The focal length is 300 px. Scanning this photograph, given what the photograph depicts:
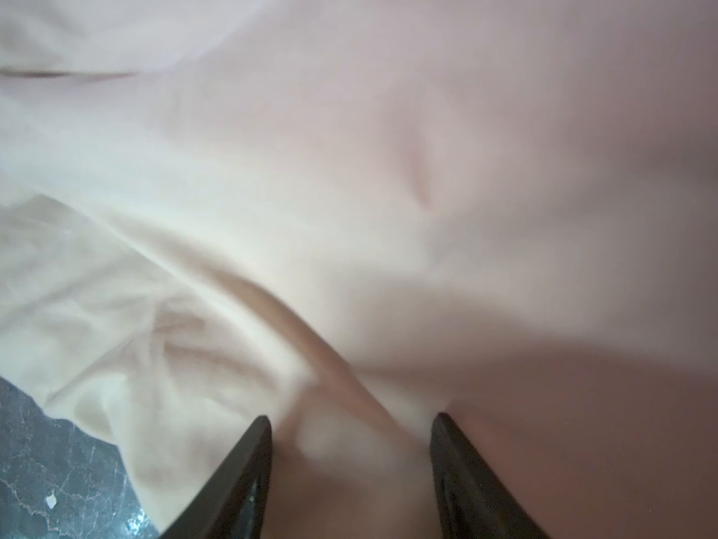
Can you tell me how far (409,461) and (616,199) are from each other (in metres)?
0.096

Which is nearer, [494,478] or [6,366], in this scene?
[494,478]

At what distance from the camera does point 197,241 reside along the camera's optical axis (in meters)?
0.115

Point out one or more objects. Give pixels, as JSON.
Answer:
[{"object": "cloth ridge", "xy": [331, 368]}]

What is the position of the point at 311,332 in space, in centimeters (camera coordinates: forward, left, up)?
(10.6, 1.7, -2.1)

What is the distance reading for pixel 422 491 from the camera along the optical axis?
97 mm

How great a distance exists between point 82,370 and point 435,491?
149 millimetres

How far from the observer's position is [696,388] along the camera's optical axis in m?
0.082

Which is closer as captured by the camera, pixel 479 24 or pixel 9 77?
pixel 479 24

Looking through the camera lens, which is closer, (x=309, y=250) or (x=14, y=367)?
(x=309, y=250)

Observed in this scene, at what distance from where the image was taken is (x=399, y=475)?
0.099 meters

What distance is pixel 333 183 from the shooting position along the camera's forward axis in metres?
0.096

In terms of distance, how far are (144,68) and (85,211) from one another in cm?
6.3

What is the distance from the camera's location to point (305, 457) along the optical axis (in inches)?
4.03

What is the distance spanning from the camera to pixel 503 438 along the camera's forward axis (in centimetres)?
9.2

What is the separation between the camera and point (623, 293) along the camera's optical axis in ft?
0.284

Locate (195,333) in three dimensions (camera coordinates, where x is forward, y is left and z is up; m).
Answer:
(0.114, 0.063, -0.023)

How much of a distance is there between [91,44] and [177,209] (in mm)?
86
